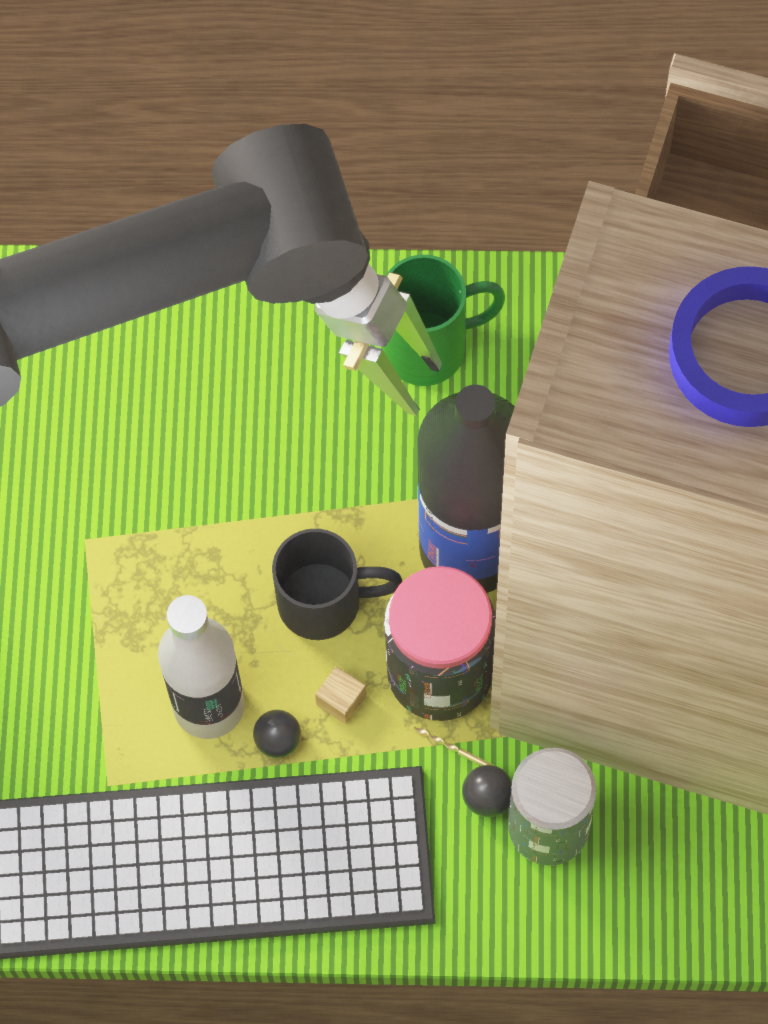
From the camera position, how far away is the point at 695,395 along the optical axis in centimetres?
185.6

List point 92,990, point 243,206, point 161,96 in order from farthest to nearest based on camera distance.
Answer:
point 161,96, point 92,990, point 243,206

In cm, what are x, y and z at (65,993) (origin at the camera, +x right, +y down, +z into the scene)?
(-34.9, 52.8, 326.0)

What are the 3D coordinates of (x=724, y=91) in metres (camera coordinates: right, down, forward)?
(0.227, -0.281, 1.985)

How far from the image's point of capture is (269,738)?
2.42 m

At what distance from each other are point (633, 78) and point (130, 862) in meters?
1.57

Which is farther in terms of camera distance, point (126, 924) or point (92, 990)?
point (92, 990)

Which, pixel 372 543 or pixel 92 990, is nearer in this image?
pixel 372 543

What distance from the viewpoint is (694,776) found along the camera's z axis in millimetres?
2396

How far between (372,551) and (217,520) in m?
0.14

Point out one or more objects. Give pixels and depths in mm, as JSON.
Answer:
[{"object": "can", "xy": [551, 806], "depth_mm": 2310}, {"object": "bottle", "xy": [200, 671], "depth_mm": 2316}]

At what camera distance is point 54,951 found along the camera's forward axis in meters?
2.39

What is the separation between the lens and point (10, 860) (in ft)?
7.91

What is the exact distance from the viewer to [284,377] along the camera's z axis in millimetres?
2576

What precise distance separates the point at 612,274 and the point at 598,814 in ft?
2.18

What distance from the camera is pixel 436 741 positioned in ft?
8.05

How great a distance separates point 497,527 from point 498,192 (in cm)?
130.1

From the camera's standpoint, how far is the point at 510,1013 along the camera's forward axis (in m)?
3.24
